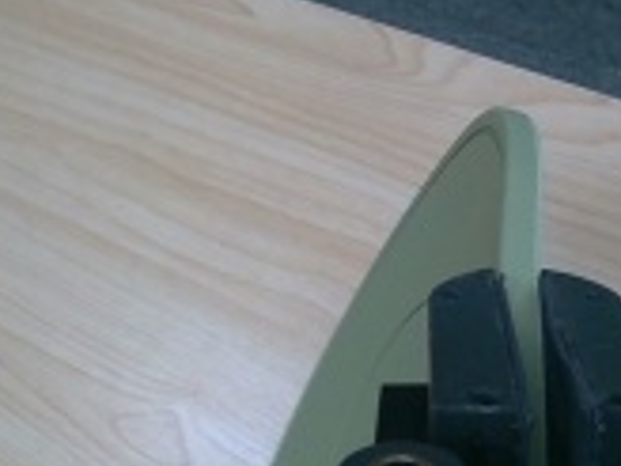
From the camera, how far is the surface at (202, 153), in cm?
About 32.4 cm

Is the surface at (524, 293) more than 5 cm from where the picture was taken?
Yes

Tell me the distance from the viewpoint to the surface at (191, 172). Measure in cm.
About 32.0 cm

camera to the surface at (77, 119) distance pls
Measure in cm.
About 35.0 cm

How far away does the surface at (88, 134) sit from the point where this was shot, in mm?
About 344 mm

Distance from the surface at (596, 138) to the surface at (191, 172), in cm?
About 15.0 cm

